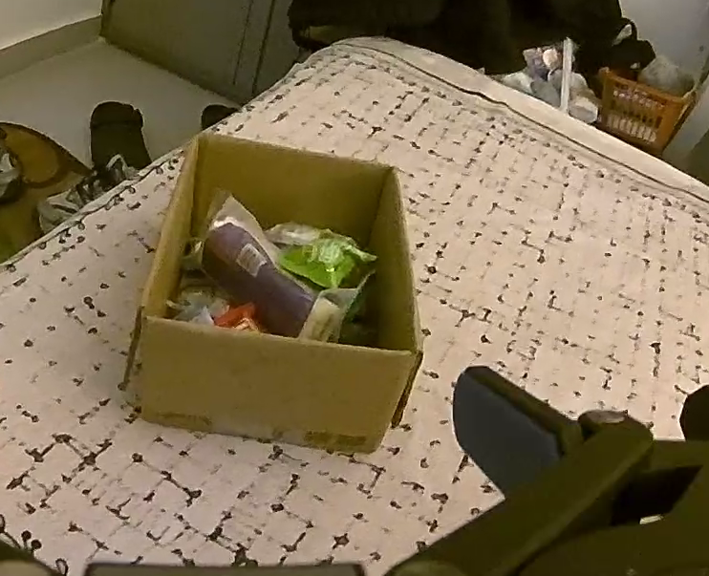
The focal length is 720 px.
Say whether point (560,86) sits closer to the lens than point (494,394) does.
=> no
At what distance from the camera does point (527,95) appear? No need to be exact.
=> 1.01 m
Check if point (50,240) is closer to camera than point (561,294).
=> yes
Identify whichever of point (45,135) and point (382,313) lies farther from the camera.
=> point (45,135)
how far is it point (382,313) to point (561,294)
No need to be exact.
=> 0.23 m
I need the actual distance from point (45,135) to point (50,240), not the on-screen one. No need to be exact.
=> 1.03 m
